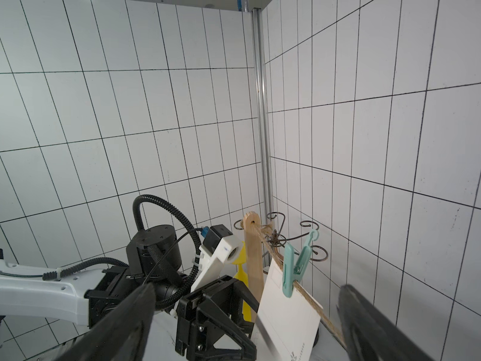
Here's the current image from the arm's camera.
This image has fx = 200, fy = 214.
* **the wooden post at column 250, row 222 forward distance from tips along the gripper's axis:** 8 inches
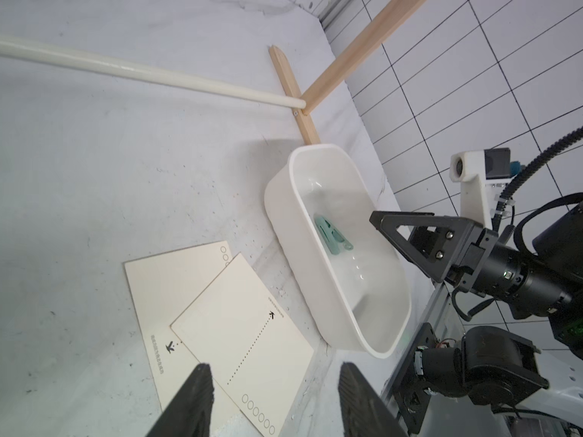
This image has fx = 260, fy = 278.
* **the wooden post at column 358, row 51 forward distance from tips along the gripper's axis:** 14 inches
